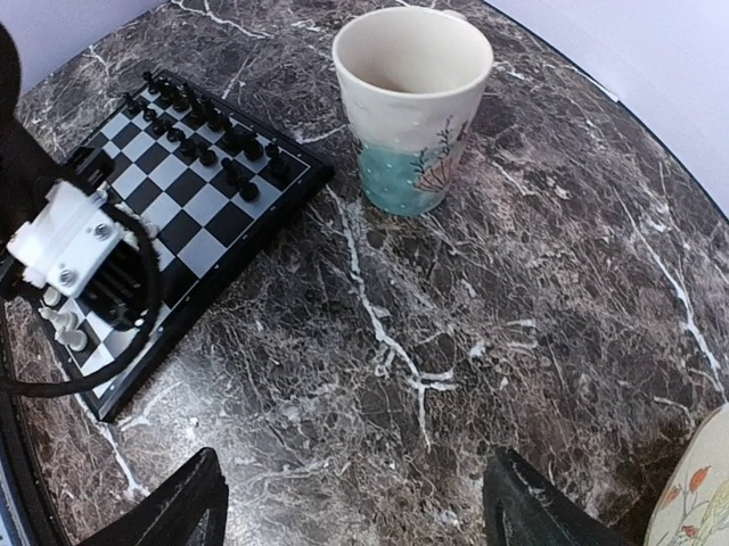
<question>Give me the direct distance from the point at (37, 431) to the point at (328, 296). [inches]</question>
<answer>11.9</answer>
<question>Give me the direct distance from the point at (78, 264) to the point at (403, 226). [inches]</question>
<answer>9.1</answer>
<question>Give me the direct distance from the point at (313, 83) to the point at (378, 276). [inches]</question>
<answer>9.0</answer>
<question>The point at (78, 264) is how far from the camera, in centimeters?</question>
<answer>13.7</answer>
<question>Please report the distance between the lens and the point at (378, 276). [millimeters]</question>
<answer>292</answer>
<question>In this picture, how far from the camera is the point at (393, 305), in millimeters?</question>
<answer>282</answer>
